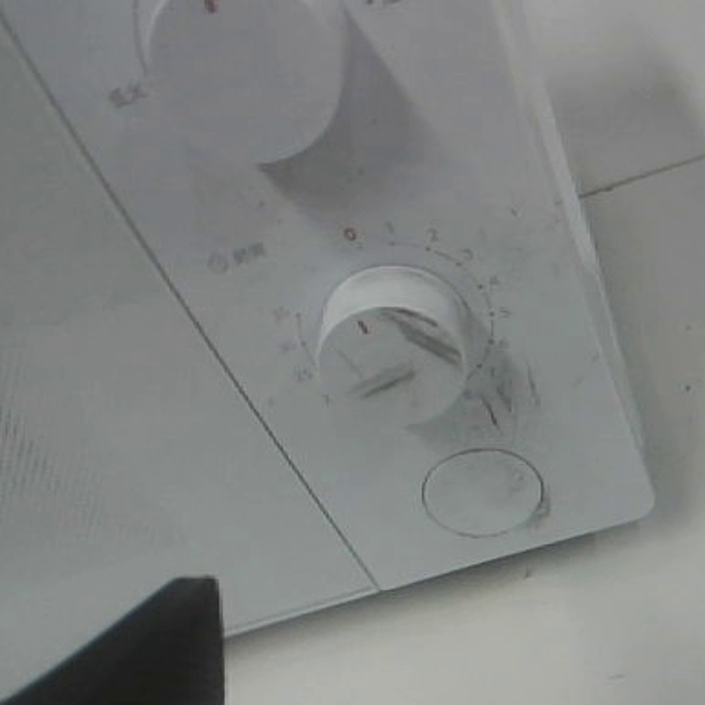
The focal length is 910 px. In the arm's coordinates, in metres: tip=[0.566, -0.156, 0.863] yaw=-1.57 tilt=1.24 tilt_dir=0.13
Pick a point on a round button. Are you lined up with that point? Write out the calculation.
Round button: at (483, 490)
Where the gripper would land if lowered straight down: below the image
Gap right in the image ≈ -0.028 m
Gap up in the image ≈ 0.114 m
Image right, in the arm's axes = (cos(yaw), sin(yaw)) = (cos(-1.57), sin(-1.57)) = (0.001, -1.000)
Image up, in the arm's axes = (-sin(yaw), cos(yaw)) = (1.000, 0.001)
Move = gap right · image right + gap up · image up = -0.028 · (0.001, -1.000) + 0.114 · (1.000, 0.001) = (0.114, 0.028) m
New position = tip + move = (0.566, -0.156) + (0.114, 0.028) = (0.680, -0.128) m
Length of the move = √(0.114² + 0.028²) = 0.117 m
Lined up (within 0.02 m)? 0.117 ≥ 0.02, so no
